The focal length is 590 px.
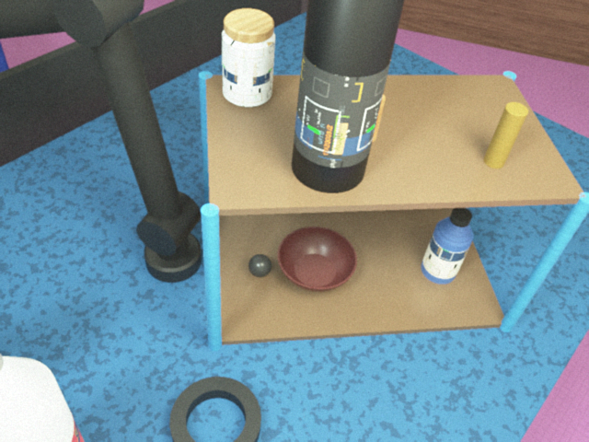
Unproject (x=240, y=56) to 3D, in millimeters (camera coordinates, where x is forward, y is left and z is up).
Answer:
(703, 64, 197)

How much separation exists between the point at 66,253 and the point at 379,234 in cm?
51.4

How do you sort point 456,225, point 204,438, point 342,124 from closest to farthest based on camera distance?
1. point 342,124
2. point 204,438
3. point 456,225

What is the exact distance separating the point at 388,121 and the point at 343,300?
292 millimetres

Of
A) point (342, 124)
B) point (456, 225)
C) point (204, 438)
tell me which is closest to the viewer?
point (342, 124)

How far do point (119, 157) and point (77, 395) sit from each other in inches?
18.57

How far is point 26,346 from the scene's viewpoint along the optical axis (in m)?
0.821

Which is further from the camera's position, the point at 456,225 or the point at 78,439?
the point at 456,225

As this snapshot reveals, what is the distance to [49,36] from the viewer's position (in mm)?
2504

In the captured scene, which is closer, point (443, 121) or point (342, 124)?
point (342, 124)

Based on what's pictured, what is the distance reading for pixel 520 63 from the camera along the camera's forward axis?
2.656 meters

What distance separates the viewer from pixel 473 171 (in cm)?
71.4

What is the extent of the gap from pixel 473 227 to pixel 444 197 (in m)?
0.395

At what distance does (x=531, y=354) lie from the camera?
34.53 inches

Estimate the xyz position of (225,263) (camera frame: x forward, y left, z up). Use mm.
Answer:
(935, 109, -68)

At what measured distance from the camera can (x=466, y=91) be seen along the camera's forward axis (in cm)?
82.8

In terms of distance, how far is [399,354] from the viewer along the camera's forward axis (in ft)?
2.822

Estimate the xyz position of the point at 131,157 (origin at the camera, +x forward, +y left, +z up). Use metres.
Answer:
(0.764, 0.212, 0.082)

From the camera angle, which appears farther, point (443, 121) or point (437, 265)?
point (437, 265)

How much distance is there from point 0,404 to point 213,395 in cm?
33.6

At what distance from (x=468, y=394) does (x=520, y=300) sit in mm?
153

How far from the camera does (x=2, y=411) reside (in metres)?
0.491

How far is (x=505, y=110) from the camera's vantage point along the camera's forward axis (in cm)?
66.9
